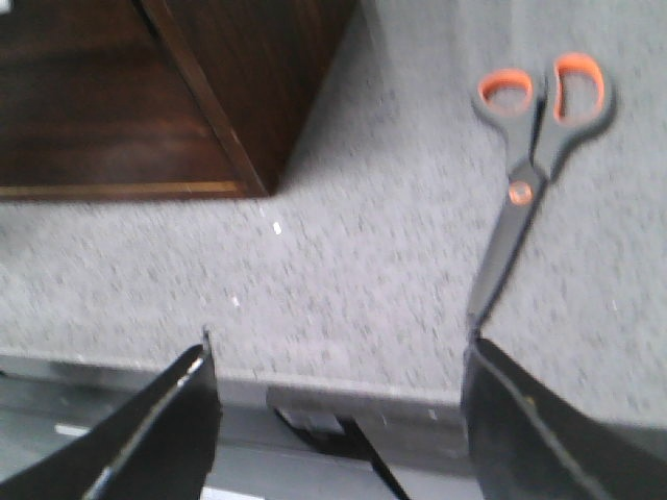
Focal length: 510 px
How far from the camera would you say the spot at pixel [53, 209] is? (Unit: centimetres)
37.9 cm
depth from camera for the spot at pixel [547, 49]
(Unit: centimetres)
34.1 cm
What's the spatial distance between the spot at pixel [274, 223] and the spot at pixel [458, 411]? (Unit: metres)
0.151 m
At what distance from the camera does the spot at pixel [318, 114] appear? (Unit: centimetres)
36.7 cm
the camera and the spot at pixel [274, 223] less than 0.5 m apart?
yes
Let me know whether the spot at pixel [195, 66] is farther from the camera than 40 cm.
no
